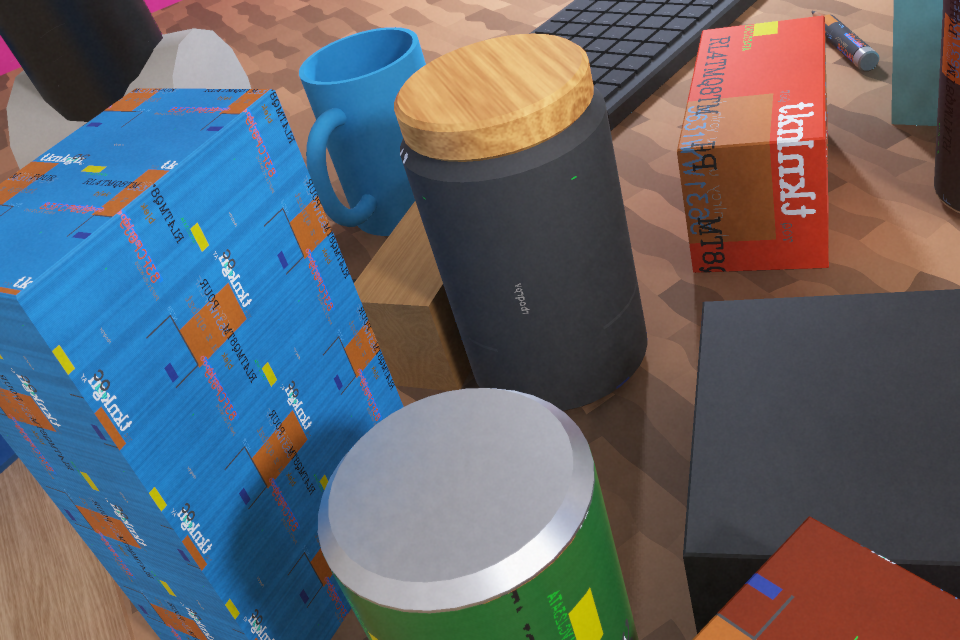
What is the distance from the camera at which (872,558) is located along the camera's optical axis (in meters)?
0.228

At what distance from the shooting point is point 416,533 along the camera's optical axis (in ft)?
0.684

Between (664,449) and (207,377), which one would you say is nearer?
(207,377)

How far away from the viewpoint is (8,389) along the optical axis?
26.0 cm

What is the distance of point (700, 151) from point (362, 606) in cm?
27.1

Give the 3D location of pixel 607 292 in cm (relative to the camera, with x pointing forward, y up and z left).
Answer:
(37.1, 1.1, -4.9)

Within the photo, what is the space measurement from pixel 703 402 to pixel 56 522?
1363 millimetres

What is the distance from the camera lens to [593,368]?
0.385 meters

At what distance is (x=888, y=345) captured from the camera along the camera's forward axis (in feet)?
1.033

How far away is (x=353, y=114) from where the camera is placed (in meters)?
0.501

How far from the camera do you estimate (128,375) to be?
0.821 feet

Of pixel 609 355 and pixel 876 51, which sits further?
pixel 876 51

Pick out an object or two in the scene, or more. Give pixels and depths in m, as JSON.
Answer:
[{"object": "mug", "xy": [361, 125], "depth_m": 0.505}, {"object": "jar", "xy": [526, 216], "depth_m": 0.337}]

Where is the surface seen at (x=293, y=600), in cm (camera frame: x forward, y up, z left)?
(32.0, -9.4, 6.2)

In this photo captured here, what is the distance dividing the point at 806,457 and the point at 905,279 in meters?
0.165

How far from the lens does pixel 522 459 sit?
0.218 m

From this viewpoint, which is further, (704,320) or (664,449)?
(664,449)

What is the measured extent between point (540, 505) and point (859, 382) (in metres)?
0.148
